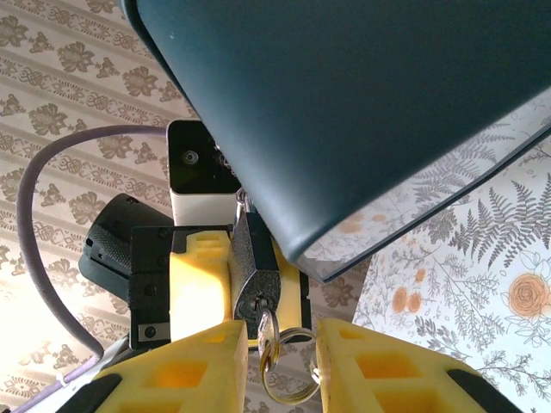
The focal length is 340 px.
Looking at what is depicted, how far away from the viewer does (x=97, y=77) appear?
693mm

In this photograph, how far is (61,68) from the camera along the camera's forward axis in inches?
26.96

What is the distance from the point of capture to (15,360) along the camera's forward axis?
24.82 inches

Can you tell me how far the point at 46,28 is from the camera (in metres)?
0.690

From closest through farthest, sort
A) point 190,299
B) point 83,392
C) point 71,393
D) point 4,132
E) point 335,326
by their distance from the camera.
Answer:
point 83,392 < point 335,326 < point 190,299 < point 71,393 < point 4,132

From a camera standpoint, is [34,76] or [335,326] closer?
[335,326]

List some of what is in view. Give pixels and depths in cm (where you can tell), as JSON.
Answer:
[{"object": "key", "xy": [268, 338], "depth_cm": 9.7}, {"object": "silver padlock", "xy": [256, 274], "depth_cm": 9.5}, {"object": "wire ring", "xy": [292, 379]}]

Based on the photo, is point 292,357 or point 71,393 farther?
point 292,357

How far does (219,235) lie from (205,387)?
10.9cm

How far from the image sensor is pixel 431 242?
0.477m

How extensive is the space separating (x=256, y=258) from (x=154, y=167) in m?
0.653

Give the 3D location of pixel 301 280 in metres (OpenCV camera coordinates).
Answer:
(0.009, 0.030, 0.133)

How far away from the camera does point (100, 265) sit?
25.3 centimetres

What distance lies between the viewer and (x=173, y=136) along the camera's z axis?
178 millimetres

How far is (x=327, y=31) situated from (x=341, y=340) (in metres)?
0.062

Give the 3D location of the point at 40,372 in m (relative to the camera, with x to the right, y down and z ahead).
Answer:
(-0.453, 0.319, 0.635)

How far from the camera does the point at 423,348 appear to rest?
0.072m

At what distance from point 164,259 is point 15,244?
648 millimetres
